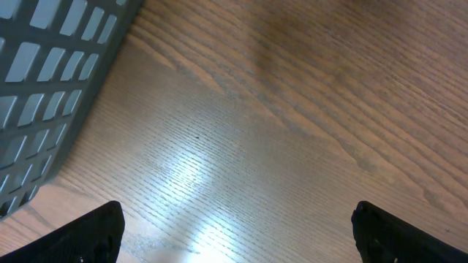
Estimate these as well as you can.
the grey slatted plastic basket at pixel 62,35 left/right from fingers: 11 centimeters to the left.
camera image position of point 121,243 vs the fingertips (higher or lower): Lower.
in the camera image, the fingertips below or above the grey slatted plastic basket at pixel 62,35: Below.
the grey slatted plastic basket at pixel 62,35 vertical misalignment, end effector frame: 6 centimeters up.
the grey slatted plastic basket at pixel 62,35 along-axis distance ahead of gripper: 10 centimeters.
